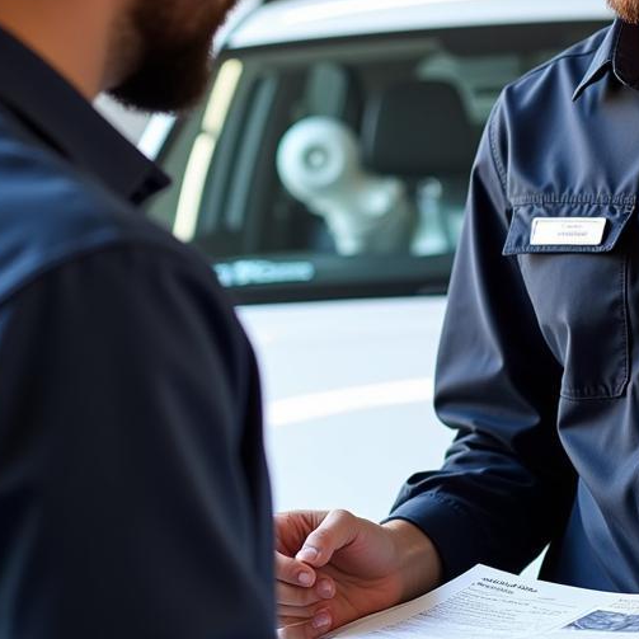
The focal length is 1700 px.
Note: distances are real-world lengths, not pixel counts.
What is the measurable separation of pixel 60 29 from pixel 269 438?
4.90 feet

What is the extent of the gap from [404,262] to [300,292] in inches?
7.6

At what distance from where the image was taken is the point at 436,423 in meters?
2.40

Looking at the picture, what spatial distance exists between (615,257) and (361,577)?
1.26 feet

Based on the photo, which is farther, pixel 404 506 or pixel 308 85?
pixel 308 85

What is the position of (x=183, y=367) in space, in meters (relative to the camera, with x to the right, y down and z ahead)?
(-0.07, 0.02, 0.87)

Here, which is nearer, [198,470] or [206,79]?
[198,470]

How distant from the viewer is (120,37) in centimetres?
101

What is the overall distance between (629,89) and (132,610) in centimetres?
101

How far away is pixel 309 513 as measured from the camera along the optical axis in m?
1.60

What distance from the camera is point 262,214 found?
3.34 meters

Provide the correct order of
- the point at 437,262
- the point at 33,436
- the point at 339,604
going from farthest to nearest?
the point at 437,262 → the point at 339,604 → the point at 33,436

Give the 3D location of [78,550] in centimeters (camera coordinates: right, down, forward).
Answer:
(-12, 11, 84)

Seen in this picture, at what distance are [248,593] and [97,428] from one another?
0.13m

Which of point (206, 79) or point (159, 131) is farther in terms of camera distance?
point (159, 131)

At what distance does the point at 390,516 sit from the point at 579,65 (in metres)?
0.51

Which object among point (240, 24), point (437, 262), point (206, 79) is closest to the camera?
point (206, 79)

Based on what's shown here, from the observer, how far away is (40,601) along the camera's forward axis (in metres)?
0.83

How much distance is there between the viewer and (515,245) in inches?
67.7

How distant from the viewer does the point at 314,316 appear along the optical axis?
290 centimetres

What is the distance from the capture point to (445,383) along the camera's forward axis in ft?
5.89

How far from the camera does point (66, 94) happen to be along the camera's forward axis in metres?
0.97

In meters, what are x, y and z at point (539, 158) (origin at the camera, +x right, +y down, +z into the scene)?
(0.23, -0.17, 1.74)
